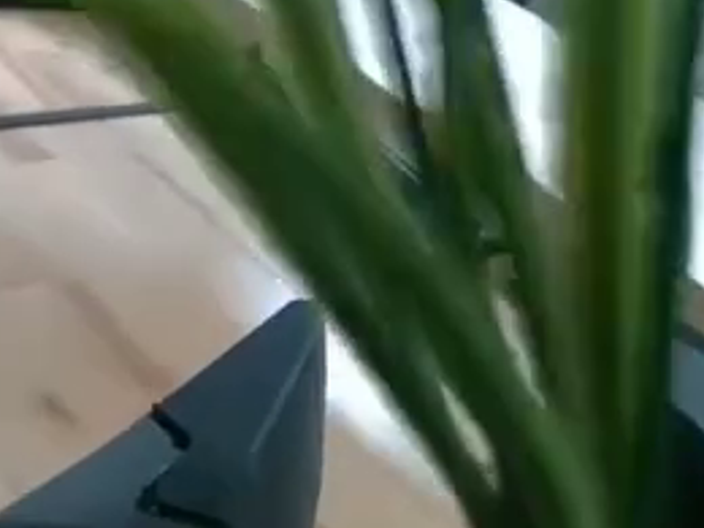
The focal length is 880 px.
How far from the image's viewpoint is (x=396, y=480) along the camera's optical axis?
0.351 m

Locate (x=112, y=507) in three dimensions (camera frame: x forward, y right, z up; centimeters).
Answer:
(6.2, -1.6, -1.7)

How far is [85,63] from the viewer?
585mm

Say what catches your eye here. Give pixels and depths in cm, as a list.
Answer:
- green stems [567,366]: 7.4 cm

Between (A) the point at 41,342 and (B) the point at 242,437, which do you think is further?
(A) the point at 41,342

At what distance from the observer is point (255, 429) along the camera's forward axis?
0.074 m

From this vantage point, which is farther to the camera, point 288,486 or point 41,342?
point 41,342

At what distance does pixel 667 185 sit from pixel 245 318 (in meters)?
0.348

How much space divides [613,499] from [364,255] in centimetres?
3.0

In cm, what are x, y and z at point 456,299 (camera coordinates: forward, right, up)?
(7.5, 0.9, -0.3)

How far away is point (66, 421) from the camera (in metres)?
0.326

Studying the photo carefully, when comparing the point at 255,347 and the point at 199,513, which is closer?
the point at 199,513

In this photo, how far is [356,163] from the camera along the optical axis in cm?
7.3

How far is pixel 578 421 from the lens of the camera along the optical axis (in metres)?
0.075

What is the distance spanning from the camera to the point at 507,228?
7.4 centimetres

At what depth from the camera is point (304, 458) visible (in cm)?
9.3

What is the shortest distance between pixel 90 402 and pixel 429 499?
0.134 meters
